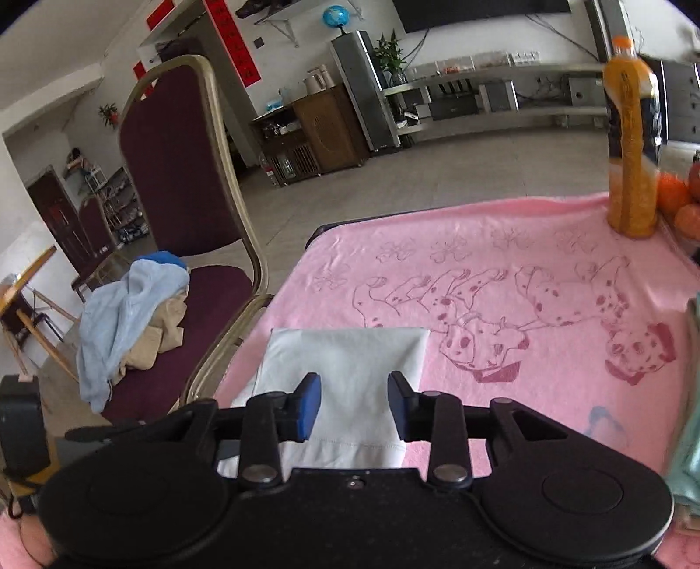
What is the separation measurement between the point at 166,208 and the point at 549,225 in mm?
760

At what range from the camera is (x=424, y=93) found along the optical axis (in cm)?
186.4

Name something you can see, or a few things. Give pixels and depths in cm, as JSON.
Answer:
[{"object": "maroon chair", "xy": [184, 175], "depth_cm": 55.5}]

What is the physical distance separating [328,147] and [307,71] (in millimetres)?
688

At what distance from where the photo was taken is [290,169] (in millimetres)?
2373

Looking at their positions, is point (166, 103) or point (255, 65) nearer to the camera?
point (166, 103)

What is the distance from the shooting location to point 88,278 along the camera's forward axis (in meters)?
1.717

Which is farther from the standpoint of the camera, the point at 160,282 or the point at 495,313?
the point at 160,282

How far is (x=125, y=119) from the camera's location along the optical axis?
1.723 ft

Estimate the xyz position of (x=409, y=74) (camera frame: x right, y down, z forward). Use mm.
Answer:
(365, -1552, 1803)

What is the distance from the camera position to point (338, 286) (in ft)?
1.679

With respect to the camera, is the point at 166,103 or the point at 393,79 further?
the point at 393,79

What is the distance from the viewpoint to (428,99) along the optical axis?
188.0cm

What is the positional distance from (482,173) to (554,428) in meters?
1.700

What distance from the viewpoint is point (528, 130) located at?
1.777 m

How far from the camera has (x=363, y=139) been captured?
215.8cm

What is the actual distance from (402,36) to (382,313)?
2217 mm

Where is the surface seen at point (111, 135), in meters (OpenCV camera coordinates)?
(-3.178, -2.153, 2.905)
